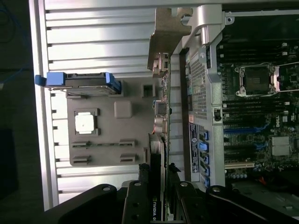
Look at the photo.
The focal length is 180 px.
Not the pixel distance, the real one: how far is the surface at x=71, y=133 from the surface at x=8, y=143?
47.5 in
What's the depth to the case wall near x=199, y=83?
13.5 in
Depth to the surface at x=71, y=133, please.
17.2 in
Is the surface at x=242, y=63 in front of the surface at x=8, y=143, as seen from the camera?
yep
What's the distance from my viewpoint to the surface at x=264, y=171?
17.0 in
How far is the surface at x=258, y=62 from where the picture was taken?
16.9 in
Straight-line distance, the surface at x=242, y=63 to the case wall near x=199, y=83?
6.5 in
farther from camera: the surface at x=11, y=19 or the surface at x=282, y=199?
the surface at x=11, y=19
